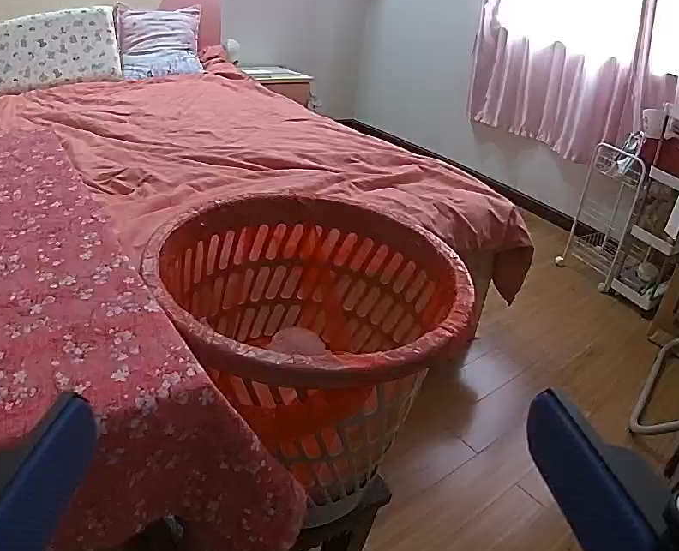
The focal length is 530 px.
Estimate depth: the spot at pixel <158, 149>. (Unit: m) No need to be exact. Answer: Approx. 1.4 m
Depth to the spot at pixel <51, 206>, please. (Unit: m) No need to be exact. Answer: Approx. 0.4 m
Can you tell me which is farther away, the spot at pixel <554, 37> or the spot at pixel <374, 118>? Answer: The spot at pixel <374, 118>
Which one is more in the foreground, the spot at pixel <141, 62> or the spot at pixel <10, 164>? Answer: The spot at pixel <10, 164>
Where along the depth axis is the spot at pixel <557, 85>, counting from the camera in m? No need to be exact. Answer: Approx. 2.3 m
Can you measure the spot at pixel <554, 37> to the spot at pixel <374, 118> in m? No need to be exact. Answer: Approx. 1.4 m
